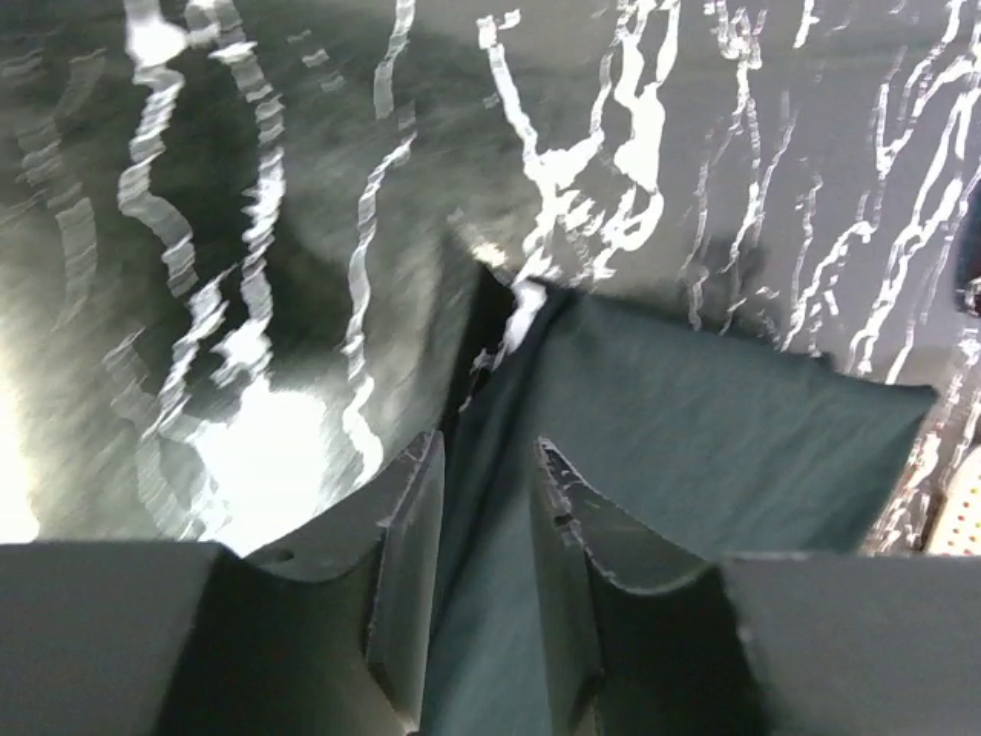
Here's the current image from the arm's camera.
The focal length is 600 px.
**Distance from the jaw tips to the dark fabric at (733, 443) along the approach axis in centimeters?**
approximately 6.5 centimeters

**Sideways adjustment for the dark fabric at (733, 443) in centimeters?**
right: 10.7 centimeters

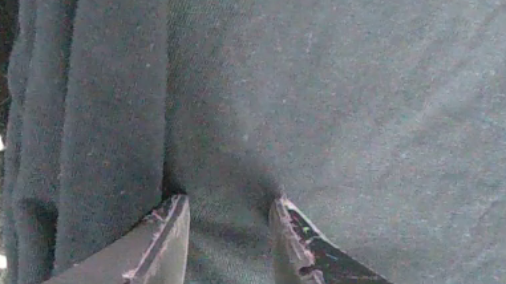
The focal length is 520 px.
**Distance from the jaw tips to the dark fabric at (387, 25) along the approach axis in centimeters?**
approximately 4.5 centimeters

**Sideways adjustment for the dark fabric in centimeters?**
right: 4.8 centimeters

